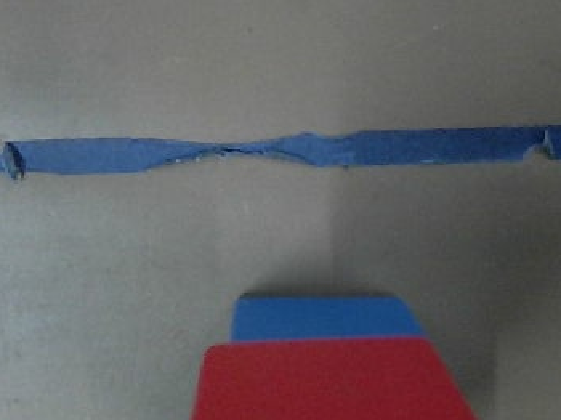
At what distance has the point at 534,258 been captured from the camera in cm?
21.8

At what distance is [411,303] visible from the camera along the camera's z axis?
0.220 meters

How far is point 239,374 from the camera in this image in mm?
142

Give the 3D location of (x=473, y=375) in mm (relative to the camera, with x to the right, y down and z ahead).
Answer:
(58, 50, 225)

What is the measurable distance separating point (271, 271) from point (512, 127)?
7.9 centimetres

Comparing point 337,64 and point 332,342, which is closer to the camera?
point 332,342

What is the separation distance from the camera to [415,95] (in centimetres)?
20.8

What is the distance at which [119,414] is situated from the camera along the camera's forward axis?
0.225 meters

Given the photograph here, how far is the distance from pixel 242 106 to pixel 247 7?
0.088 ft

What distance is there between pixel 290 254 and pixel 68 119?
0.073m

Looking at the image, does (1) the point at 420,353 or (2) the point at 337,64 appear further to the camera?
(2) the point at 337,64

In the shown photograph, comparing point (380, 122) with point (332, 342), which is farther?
point (380, 122)

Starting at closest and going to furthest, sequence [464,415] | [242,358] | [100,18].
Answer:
[464,415]
[242,358]
[100,18]

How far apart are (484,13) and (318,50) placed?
0.046 m

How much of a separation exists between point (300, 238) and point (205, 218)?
2.8 cm

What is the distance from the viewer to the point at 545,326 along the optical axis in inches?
8.76

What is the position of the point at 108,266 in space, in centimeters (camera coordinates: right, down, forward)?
(-5.0, 1.7, 21.6)

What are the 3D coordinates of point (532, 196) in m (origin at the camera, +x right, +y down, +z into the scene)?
(0.072, -0.004, 0.214)

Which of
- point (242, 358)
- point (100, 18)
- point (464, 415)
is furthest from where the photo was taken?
point (100, 18)

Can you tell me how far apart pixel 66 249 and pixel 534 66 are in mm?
142

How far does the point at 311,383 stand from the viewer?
5.43 inches

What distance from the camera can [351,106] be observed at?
208mm

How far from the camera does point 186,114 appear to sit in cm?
20.7
